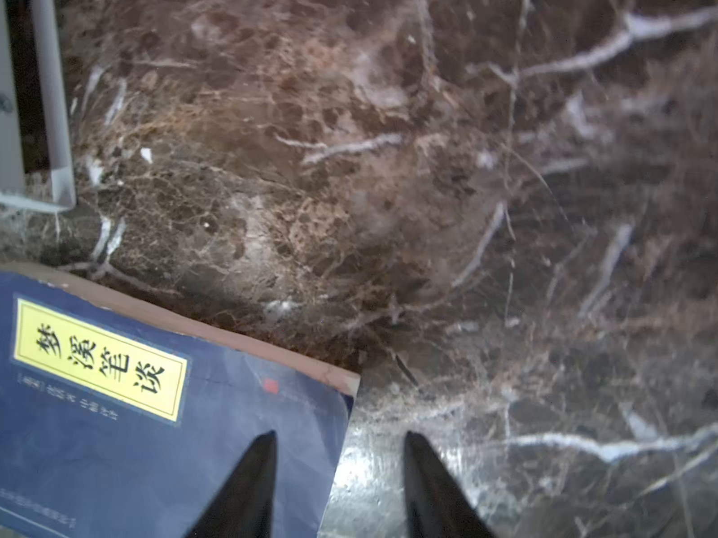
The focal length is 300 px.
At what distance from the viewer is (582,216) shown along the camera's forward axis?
0.143 meters

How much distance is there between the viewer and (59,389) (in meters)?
0.139

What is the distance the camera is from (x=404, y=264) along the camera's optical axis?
5.74 inches

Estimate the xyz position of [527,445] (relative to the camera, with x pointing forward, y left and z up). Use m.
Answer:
(0.142, -0.077, -0.076)

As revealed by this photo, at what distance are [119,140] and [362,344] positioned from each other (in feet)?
0.526

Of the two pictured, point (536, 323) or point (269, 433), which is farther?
point (536, 323)

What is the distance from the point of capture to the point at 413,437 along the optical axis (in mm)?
88

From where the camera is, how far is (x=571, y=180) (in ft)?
0.472

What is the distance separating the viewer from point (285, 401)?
0.425 feet

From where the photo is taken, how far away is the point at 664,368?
0.141m

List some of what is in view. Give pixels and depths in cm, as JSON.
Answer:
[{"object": "navy book", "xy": [134, 419], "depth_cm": 13.7}]

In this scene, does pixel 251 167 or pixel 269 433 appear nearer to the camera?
pixel 269 433

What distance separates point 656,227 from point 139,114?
25.0cm

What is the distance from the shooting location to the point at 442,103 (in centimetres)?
14.7

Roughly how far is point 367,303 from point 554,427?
99 mm

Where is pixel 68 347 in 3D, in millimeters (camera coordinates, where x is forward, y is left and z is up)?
(137, 143, -36)

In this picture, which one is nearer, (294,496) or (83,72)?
(294,496)

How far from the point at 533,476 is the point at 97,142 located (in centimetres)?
26.6
